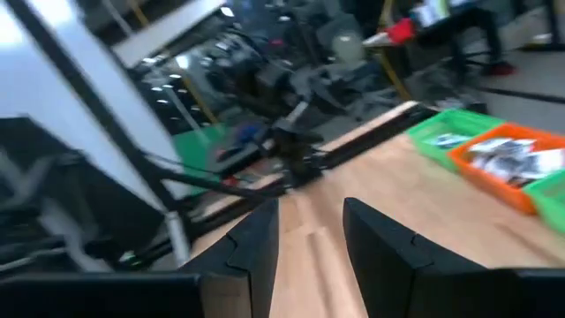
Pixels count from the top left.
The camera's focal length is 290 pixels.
**Question:** Report the depth value at the point at (139, 78).
(1) 31.4 ft
(2) 15.7 ft
(3) 22.2 ft
(4) 11.1 ft
**Answer:** (4) 11.1 ft

**Question:** What distance separates the point at (546, 127) from the camera?
(1) 3.4 ft
(2) 2.0 ft
(3) 9.6 ft
(4) 5.7 ft
**Answer:** (4) 5.7 ft

**Question:** How far back from the point at (269, 21) is the point at (469, 63) along the optical axis?
(1) 6.0 ft
(2) 9.2 ft
(3) 3.9 ft
(4) 14.1 ft
**Answer:** (1) 6.0 ft

**Question:** Checking: how far is the point at (139, 78) from the point at (469, 63)?
(1) 12.0 ft
(2) 6.9 ft
**Answer:** (1) 12.0 ft

**Question:** Depth-wise, the point at (117, 19) or the point at (318, 107): which comes first?
(1) the point at (117, 19)
(2) the point at (318, 107)
**Answer:** (2) the point at (318, 107)

